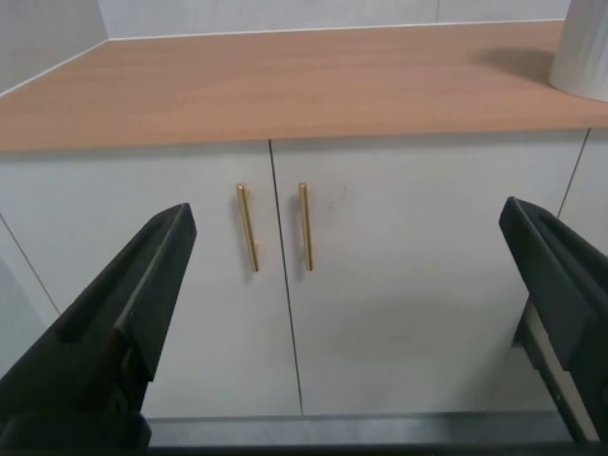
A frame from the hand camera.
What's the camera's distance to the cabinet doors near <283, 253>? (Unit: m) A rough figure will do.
0.62 metres
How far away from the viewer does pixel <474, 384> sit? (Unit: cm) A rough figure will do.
83 centimetres
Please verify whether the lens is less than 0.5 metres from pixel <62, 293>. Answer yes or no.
no
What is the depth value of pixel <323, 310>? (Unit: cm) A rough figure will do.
70 centimetres
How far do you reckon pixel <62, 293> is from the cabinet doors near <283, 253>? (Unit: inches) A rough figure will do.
15 inches
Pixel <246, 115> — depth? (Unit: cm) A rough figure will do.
52 centimetres
